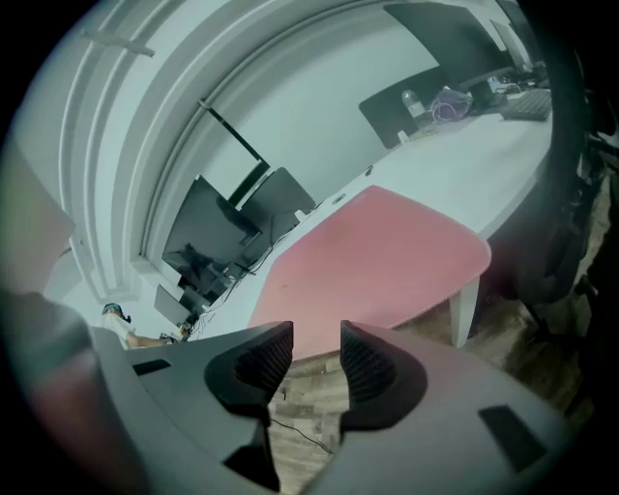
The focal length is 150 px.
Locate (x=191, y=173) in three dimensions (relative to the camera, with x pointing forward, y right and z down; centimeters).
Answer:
(86.2, -91.4, -58.8)

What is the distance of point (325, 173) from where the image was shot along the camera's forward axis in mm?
859

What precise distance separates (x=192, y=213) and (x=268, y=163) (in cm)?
54.9

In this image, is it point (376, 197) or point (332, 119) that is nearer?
point (376, 197)

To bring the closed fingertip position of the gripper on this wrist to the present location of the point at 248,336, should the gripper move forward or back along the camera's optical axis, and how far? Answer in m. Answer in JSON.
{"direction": "back", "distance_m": 0.033}

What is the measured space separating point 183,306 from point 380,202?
1.615 meters

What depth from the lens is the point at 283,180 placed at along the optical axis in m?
0.621

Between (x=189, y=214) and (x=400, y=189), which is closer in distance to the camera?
(x=400, y=189)

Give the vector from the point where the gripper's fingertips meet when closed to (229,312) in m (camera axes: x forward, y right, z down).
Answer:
(0.473, -0.360, 0.226)

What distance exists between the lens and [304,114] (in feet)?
2.258

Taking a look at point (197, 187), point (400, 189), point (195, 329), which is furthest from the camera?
point (195, 329)

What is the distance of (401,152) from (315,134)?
0.528m

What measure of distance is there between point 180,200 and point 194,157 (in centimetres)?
40.2

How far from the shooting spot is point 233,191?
937mm

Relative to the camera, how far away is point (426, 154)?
1.092 feet

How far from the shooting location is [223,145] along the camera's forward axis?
2.548ft

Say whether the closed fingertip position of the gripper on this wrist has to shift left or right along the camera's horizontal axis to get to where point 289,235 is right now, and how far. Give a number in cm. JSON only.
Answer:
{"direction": "left", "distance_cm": 10.1}

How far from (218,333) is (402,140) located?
3.903 ft

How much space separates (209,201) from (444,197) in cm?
75.2

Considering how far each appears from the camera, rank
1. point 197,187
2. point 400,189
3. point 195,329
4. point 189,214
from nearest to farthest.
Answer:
point 400,189, point 197,187, point 189,214, point 195,329

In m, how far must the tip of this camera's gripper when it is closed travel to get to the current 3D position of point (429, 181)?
0.361

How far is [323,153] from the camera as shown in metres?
0.799

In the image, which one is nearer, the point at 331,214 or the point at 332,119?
the point at 331,214

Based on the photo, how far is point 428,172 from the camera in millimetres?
271

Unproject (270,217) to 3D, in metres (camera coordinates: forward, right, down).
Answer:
(0.706, -0.206, -0.166)

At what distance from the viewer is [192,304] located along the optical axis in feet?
3.651

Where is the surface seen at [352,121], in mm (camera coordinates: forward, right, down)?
(692, 243, -769)
